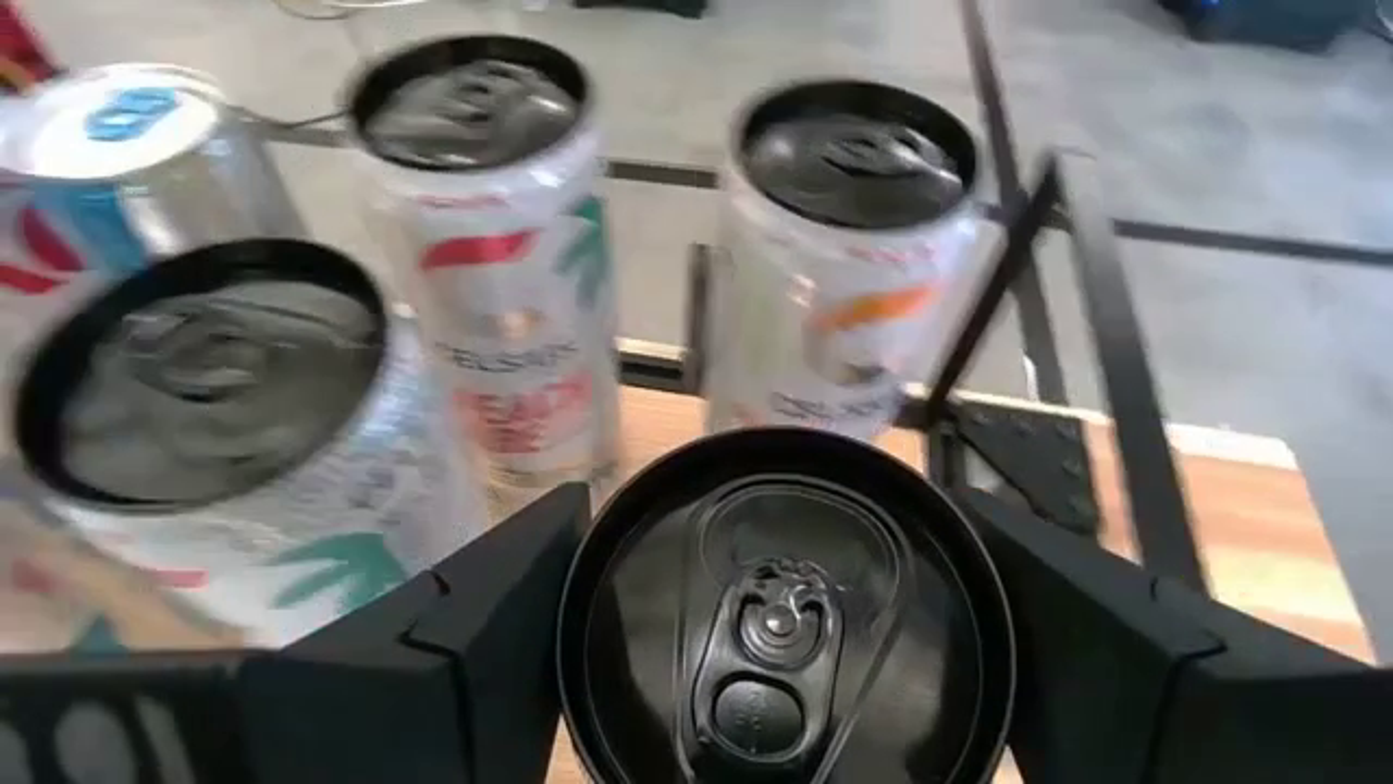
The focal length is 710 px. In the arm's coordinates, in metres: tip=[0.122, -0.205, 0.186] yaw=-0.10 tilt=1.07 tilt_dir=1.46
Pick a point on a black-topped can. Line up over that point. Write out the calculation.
Black-topped can: at (786, 599)
Where the gripper would land: (775, 517)
Offset right in the picture ≈ -0.001 m
Offset up in the picture ≈ -0.019 m
Picture right, in the arm's axes = (cos(yaw), sin(yaw)) = (cos(-0.10), sin(-0.10)) = (0.995, -0.100)
Picture up, in the arm's axes = (-sin(yaw), cos(yaw)) = (0.100, 0.995)
Move = offset right · picture right + offset up · picture up = -0.001 · (0.995, -0.100) + (-0.019) · (0.100, 0.995) = (-0.003, -0.019) m
Target = tip + move = (0.122, -0.205) + (-0.003, -0.019) = (0.119, -0.224) m
Length of the move = √((-0.003)² + (-0.019)²) = 0.019 m
Lined up before moving (within 0.02 m)? 0.019 < 0.02, so yes
